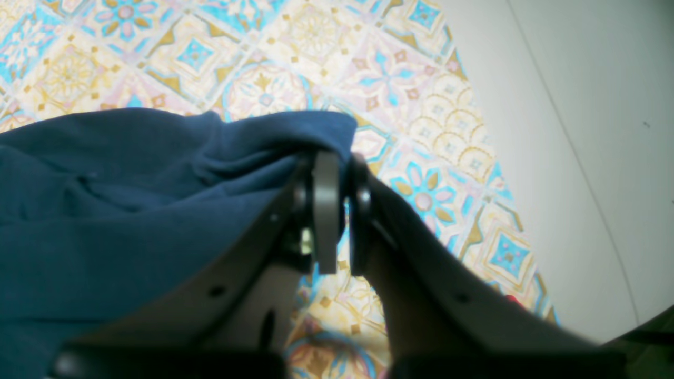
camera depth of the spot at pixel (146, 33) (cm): 29
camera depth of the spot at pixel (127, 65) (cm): 28
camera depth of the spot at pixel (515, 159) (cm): 28
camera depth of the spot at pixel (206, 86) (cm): 28
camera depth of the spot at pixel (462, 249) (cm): 26
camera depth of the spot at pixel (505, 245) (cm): 26
